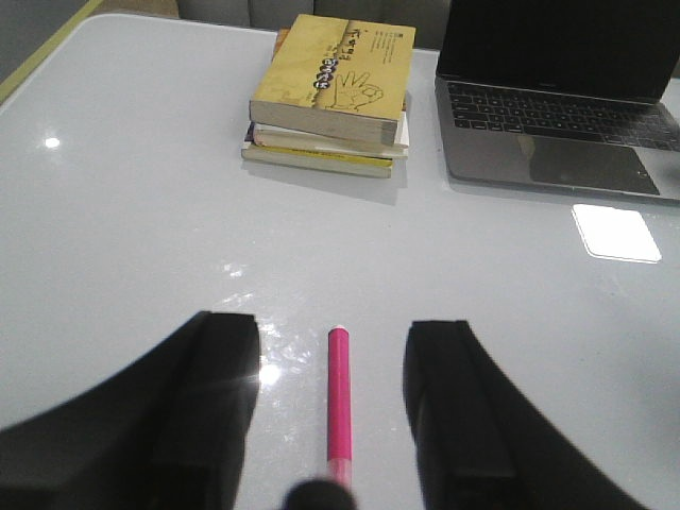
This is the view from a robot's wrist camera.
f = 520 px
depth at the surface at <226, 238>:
45.5 cm.
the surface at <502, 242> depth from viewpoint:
48.5 cm.
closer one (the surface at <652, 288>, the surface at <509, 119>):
The surface at <652, 288>.
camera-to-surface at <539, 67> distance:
67.4 cm.
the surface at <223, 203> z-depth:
48.6 cm.
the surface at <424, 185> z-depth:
53.5 cm.
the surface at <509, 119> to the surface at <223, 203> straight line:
35.6 cm.
